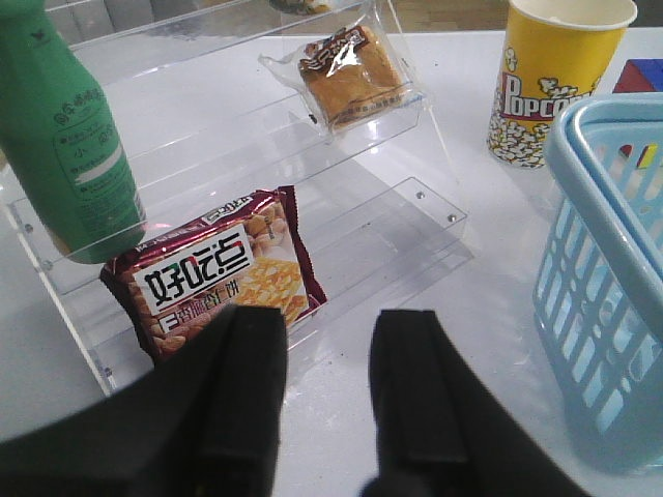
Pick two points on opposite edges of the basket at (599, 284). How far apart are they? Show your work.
Actual size: about 26.0 cm
Edges: (598, 97), (598, 465)
Apparent size = 465 - 97 = 368 px
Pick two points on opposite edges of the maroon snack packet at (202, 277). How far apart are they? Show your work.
Actual size: about 14.2 cm
Edges: (120, 302), (304, 248)
Apparent size = sqrt((304 - 120)^2 + (302 - 248)^2) = 192 px
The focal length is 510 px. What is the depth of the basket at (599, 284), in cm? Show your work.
Distance from the camera = focal length * actual size / apparent size = 510 * 26.0 / 368 = 36.0 cm
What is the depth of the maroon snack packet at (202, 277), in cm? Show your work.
Distance from the camera = focal length * actual size / apparent size = 510 * 14.2 / 192 = 37.7 cm
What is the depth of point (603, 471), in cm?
36.2
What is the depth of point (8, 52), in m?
0.265
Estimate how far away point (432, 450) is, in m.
0.070
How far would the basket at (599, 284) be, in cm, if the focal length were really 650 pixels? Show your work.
Distance from the camera = focal length * actual size / apparent size = 650 * 26.0 / 368 = 45.9 cm
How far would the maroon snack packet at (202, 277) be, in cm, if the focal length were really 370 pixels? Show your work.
Distance from the camera = focal length * actual size / apparent size = 370 * 14.2 / 192 = 27.4 cm
